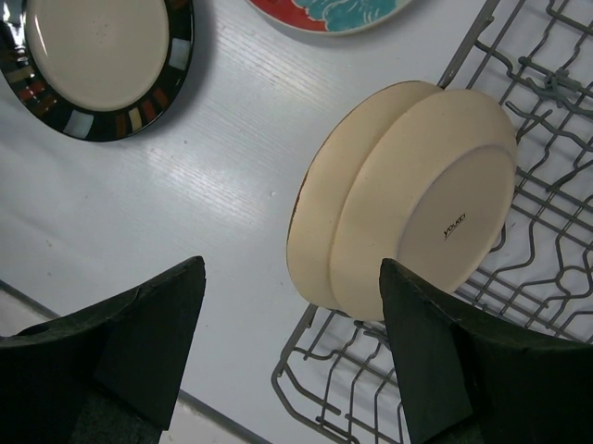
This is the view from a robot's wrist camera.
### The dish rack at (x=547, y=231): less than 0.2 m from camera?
no

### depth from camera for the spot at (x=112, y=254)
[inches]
around 16.9 in

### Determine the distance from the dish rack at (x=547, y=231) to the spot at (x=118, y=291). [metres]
around 0.474 m

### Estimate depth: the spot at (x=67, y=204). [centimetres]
around 42.4 cm

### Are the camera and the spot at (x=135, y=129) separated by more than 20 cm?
yes

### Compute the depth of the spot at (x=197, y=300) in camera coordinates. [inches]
around 5.6 in

